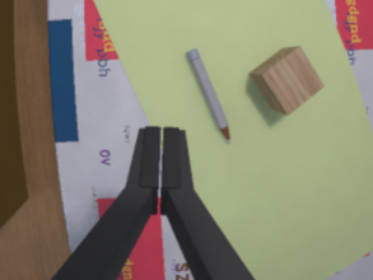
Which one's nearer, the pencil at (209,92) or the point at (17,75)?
the pencil at (209,92)

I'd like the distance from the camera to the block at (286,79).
27.4 cm

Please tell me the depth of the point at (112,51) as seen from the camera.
29.8 cm

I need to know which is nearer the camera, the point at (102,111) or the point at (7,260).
the point at (102,111)

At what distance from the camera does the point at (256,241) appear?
35.2 cm

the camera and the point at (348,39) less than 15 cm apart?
no

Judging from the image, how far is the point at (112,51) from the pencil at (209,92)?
9.6 cm

